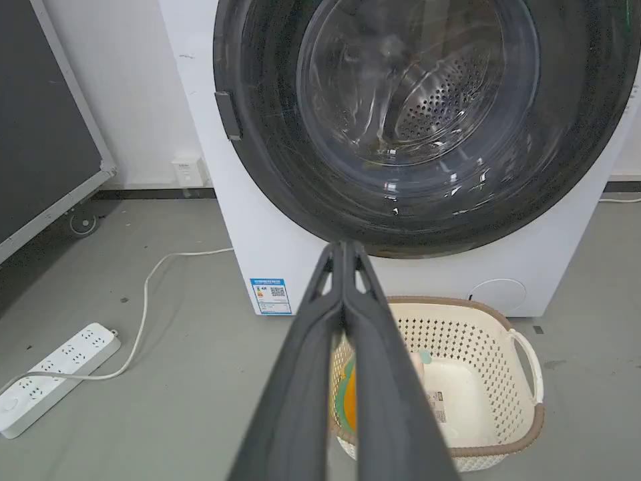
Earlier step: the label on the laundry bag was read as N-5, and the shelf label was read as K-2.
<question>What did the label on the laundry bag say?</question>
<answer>N-5</answer>
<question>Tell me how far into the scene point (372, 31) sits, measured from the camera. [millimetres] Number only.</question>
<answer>398</answer>
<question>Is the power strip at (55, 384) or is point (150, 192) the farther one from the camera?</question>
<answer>point (150, 192)</answer>
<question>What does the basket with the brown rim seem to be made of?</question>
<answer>Plastic</answer>
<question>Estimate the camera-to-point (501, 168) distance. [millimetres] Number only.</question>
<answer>423</answer>
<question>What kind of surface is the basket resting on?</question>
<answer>It is resting on a smooth grey floor.</answer>
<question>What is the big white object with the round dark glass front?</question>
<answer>It is a front-loading washing machine.</answer>
